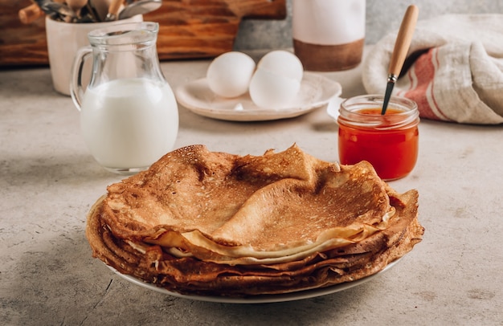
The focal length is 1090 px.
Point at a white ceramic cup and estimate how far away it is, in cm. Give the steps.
Position in the image: (70, 46)
Edge pixels: (51, 74), (139, 14)
Size in pixels = √((139 − 51)² + (74 − 14)²) = 107 px
Real size ≈ 10.8 cm
Depth = focal length × real size / size in pixels = 1090 × 10.8 / 107 = 110.0 cm
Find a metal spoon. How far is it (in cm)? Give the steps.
Position in the image: (400, 50)
Edge pixels: (382, 114), (413, 5)
Size in pixels = √((413 − 382)² + (114 − 5)²) = 113 px
Real size ≈ 9.5 cm
Depth = focal length × real size / size in pixels = 1090 × 9.5 / 113 = 91.6 cm
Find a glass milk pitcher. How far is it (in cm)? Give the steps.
Position in the image: (125, 99)
Edge pixels: (116, 25), (133, 173)
Size in pixels = √((133 − 116)² + (173 − 25)²) = 149 px
Real size ≈ 12.3 cm
Depth = focal length × real size / size in pixels = 1090 × 12.3 / 149 = 90.0 cm
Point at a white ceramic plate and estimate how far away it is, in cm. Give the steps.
Position in the image: (259, 298)
Edge pixels: (116, 274), (398, 259)
Size in pixels = √((398 − 116)² + (274 − 259)²) = 282 px
Real size ≈ 17.5 cm
Depth = focal length × real size / size in pixels = 1090 × 17.5 / 282 = 67.6 cm
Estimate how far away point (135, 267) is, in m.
0.688
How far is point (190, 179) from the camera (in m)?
0.771
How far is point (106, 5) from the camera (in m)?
1.087
